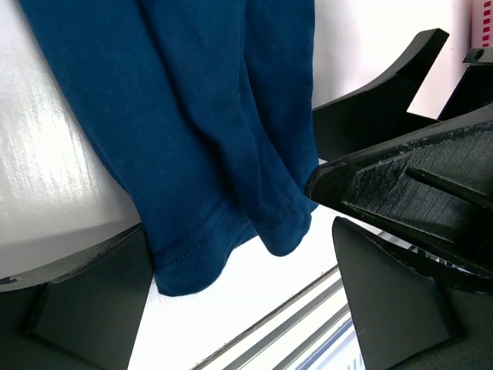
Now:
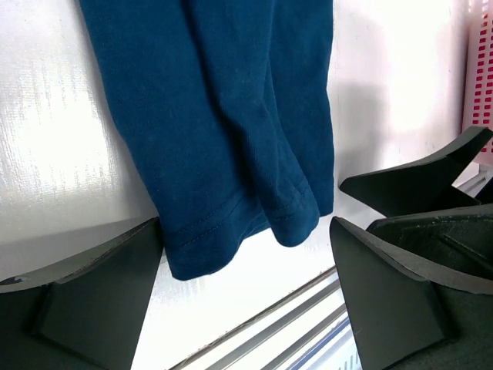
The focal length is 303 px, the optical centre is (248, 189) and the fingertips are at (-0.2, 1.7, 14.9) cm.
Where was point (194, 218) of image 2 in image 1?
[174, 239]
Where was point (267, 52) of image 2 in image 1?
[239, 55]
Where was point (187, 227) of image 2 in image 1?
[167, 249]
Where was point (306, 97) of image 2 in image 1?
[289, 96]
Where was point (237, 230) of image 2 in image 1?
[223, 243]
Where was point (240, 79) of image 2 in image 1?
[211, 88]
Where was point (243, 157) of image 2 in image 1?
[223, 168]
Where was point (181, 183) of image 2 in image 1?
[157, 205]
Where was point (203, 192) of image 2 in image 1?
[182, 211]
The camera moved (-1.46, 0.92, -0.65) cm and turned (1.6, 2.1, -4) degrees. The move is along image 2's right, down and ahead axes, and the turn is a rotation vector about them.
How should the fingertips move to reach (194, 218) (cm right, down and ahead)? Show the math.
In image 1: (174, 239)
Lens distortion: small
Without the rotation = (174, 239) rotated by (-1.6, -2.1, 4) degrees = (158, 243)
Disparity in x = 158 - 194 = -36 px
Pixels from centre = 158 - 248 = -90 px
Depth = (focal length × move right - pixels from centre × move ahead) / disparity = (303 × (-1.46) - (-90) × (-0.65)) / (-36) = (-442.38 - 58.5) / (-36) = -500.88 / (-36) = 13.9 cm
Right of the camera = (x - centre x) × depth / focal length = (194 - 248) × 13.9 / 303 = -2.5 cm
Down from the camera = (y - centre y) × depth / focal length = (218 - 189) × 13.9 / 303 = 1.3 cm
Offset = (right, down, depth) - fingertips = (-2.5, 1.3, 13.9) - (-0.2, 1.7, 14.9) = (-2.3, -0.4, -1.0) cm
Between the fingers? maybe
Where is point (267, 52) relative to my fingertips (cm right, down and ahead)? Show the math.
In image 1: (239, 55)
Lens distortion: small
Without the rotation = (239, 55) rotated by (-1.6, -2.1, 4) degrees = (237, 64)
Disparity in x = 237 - 267 = -30 px
Pixels from centre = 237 - 248 = -11 px
Depth = (focal length × move right - pixels from centre × move ahead) / disparity = (303 × (-1.46) - (-11) × (-0.65)) / (-30) = (-442.38 - 7.15) / (-30) = -449.53 / (-30) = 15.0 cm
Right of the camera = (x - centre x) × depth / focal length = (267 - 248) × 15.0 / 303 = 0.9 cm
Down from the camera = (y - centre y) × depth / focal length = (52 - 189) × 15.0 / 303 = -6.8 cm
Offset = (right, down, depth) - fingertips = (0.9, -6.8, 15.0) - (-0.2, 1.7, 14.9) = (1.1, -8.5, 0.1) cm
Between the fingers? no
